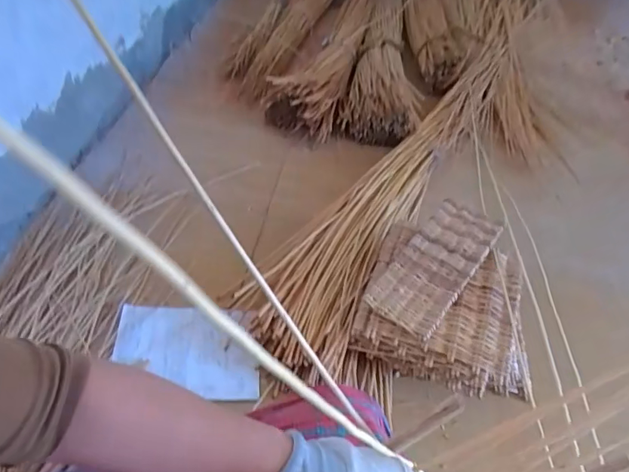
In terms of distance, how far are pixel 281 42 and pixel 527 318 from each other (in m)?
1.283

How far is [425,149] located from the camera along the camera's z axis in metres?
1.499

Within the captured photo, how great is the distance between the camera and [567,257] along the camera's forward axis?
1472 mm

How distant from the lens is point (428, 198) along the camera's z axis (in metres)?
1.434

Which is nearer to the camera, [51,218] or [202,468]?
[202,468]

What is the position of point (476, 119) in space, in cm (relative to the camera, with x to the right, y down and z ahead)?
(54.4, -39.2, 164.7)

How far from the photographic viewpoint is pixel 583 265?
145.5 cm

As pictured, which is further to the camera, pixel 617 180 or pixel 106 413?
pixel 617 180

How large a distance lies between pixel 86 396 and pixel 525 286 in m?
0.984

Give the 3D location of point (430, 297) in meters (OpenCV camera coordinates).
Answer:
(0.234, 0.125, 0.989)

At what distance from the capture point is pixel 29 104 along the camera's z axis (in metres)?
1.087

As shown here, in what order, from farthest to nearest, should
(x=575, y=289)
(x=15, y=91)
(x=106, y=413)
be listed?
(x=575, y=289)
(x=15, y=91)
(x=106, y=413)

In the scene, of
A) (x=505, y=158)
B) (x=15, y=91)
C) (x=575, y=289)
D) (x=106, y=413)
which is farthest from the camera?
(x=505, y=158)

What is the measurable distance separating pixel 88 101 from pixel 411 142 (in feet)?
3.293

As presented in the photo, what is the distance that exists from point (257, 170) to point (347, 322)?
62.2 cm

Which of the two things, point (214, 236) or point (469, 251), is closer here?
point (469, 251)

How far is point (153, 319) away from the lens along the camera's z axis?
1.065m

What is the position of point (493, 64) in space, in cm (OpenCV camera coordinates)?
(66.5, -64.4, 183.7)

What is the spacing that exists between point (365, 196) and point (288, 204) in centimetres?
22.2

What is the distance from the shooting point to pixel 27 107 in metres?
1.078

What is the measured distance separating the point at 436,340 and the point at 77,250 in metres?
0.837

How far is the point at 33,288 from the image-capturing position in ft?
3.334

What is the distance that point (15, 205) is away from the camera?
107.8 cm
